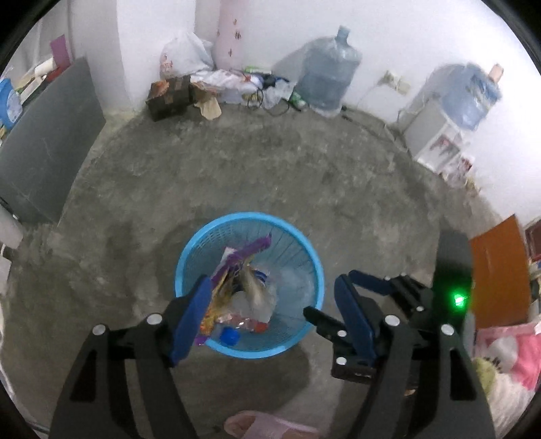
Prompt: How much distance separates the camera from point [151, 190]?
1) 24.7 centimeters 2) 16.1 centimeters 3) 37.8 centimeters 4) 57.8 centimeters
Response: 4

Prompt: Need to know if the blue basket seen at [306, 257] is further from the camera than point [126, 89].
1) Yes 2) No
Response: 2

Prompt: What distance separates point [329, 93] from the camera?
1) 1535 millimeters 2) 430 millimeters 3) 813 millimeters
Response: 3

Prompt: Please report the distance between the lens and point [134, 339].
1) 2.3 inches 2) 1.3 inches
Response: 1

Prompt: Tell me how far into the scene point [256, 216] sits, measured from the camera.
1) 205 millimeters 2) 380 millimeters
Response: 2

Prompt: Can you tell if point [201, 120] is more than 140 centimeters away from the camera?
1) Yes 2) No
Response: 2

